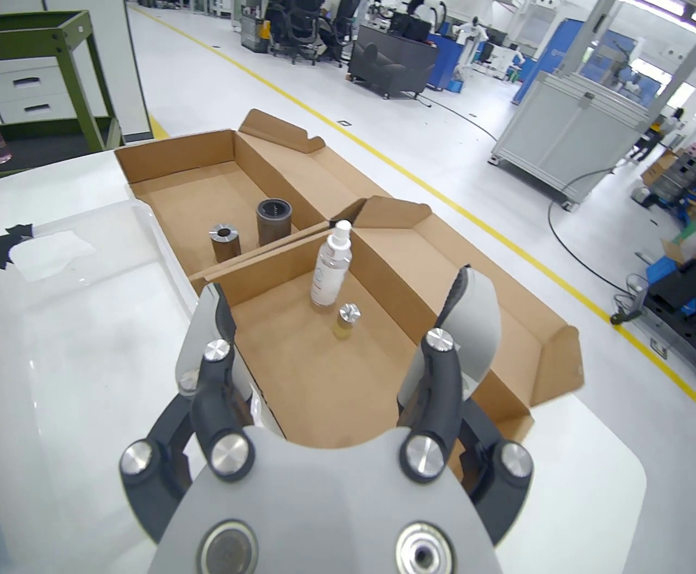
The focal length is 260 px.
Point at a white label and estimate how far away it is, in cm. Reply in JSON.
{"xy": [327, 281], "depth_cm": 33.1}
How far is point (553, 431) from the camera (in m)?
0.33
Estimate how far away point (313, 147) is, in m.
0.66
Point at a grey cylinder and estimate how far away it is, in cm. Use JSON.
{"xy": [274, 214], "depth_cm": 40.3}
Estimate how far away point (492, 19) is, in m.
5.56
